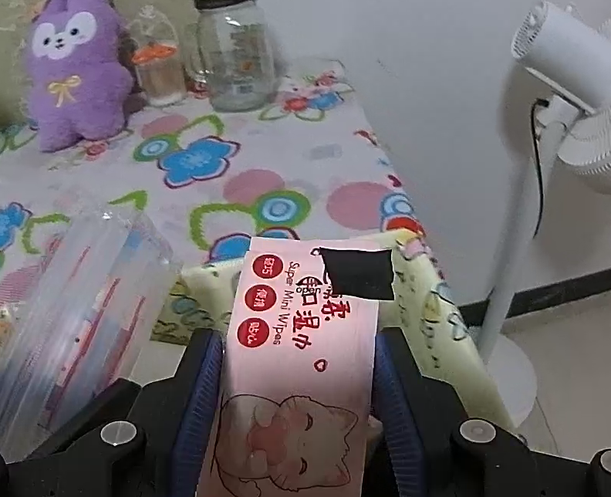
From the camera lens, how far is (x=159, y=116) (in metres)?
0.55

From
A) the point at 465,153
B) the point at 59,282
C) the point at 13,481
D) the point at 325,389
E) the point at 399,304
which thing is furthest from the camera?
the point at 465,153

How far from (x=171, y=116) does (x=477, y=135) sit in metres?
0.50

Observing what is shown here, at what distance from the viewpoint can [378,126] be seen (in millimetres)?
722

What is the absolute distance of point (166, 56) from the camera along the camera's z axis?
51.2 centimetres

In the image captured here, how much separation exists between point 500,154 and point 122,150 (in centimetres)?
62.5

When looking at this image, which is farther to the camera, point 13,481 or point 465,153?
point 465,153

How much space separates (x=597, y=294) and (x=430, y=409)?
4.366 feet

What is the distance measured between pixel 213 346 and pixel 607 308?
1.33 meters

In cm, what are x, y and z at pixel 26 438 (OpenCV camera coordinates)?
(-8.1, 5.7, 11.4)

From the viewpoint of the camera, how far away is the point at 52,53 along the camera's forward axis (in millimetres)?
481

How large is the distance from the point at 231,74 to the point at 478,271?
697mm

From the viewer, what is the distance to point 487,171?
80.4 centimetres

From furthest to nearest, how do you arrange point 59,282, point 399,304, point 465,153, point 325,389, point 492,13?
1. point 465,153
2. point 492,13
3. point 399,304
4. point 59,282
5. point 325,389

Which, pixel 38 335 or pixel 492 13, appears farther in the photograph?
pixel 492 13

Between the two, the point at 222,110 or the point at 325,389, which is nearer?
the point at 325,389

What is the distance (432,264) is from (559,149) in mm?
537

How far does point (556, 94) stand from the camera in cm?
55.4

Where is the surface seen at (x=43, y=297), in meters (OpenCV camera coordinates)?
(-0.082, 0.016, 0.133)

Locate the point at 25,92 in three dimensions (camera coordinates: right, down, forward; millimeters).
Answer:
(-424, -232, 603)

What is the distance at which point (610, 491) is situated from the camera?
0.06 meters

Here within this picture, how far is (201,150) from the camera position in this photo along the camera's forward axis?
0.47m

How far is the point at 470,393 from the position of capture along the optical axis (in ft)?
0.48
